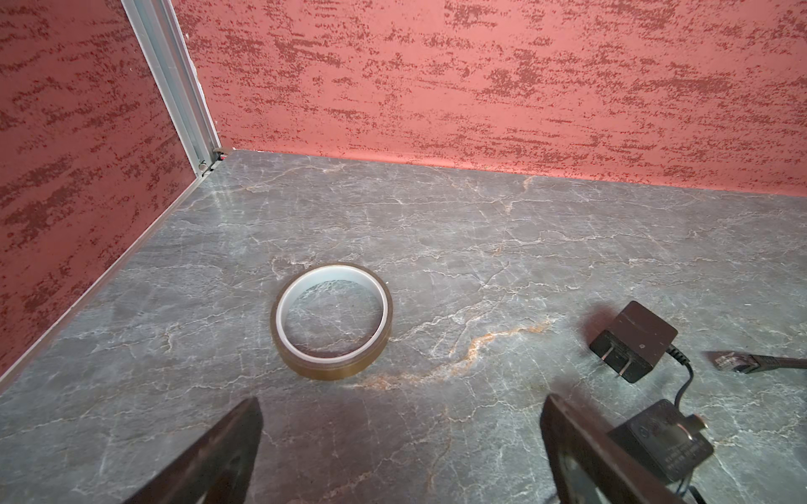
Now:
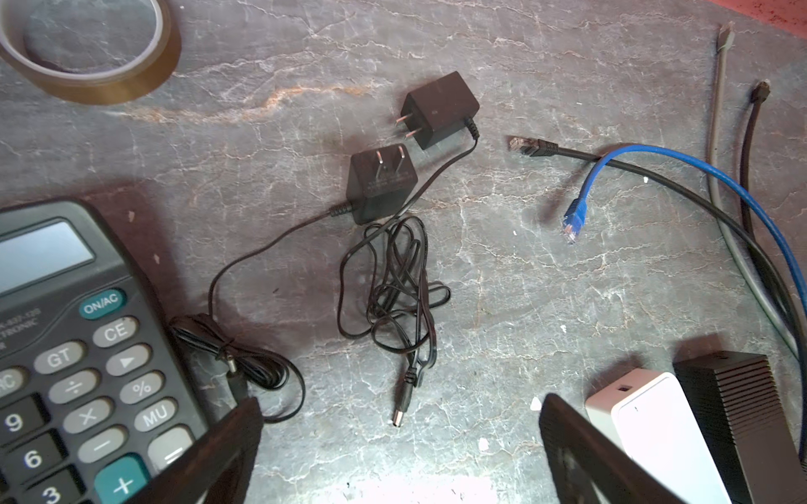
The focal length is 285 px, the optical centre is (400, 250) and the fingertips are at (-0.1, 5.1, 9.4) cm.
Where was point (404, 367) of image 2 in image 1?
out of view
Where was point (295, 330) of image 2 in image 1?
out of view
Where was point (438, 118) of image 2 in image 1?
[648, 352]
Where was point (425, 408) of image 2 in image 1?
out of view
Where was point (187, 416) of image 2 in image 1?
out of view
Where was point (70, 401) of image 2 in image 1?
out of view
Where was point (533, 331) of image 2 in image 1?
out of view
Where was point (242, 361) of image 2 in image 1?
out of view
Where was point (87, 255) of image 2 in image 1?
out of view
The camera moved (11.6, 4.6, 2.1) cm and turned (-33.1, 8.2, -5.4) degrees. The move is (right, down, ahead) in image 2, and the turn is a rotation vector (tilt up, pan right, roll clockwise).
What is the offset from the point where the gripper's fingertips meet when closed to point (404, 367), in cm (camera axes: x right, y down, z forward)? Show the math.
Match in image 1: out of view, so can't triangulate
Depth: about 19.1 cm
Right of the camera: about 0.3 cm
Down from the camera: about 7.4 cm
Offset = (right, down, depth) - fingertips = (0.3, 7.4, 19.1) - (-0.1, 5.1, 9.4) = (0.4, 2.3, 9.7) cm
Is that point where the fingertips would close? no
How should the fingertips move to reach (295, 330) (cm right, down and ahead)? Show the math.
Match in image 1: out of view, so can't triangulate
Depth: about 18.0 cm
Right of the camera: about -6.6 cm
Down from the camera: about 4.7 cm
Offset = (right, down, depth) - fingertips = (-6.6, 4.7, 18.0) - (-0.1, 5.1, 9.4) = (-6.5, -0.4, 8.6) cm
Is that point where the fingertips would close? no
